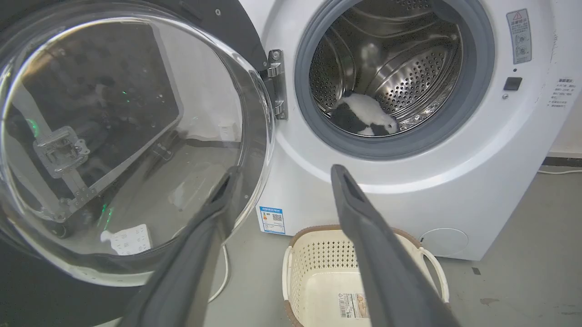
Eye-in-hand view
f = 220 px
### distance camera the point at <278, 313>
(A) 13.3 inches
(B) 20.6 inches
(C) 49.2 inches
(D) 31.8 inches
(B) 20.6 inches

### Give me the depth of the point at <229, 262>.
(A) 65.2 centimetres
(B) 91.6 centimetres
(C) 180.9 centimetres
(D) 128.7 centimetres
(A) 65.2 centimetres

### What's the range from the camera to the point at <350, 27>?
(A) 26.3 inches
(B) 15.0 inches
(A) 26.3 inches

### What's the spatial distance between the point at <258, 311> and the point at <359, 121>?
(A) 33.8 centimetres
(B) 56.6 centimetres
(B) 56.6 centimetres

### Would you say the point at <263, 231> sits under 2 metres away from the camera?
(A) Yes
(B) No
(A) Yes

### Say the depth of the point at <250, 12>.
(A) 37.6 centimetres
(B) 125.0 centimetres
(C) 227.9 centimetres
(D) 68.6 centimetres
(A) 37.6 centimetres

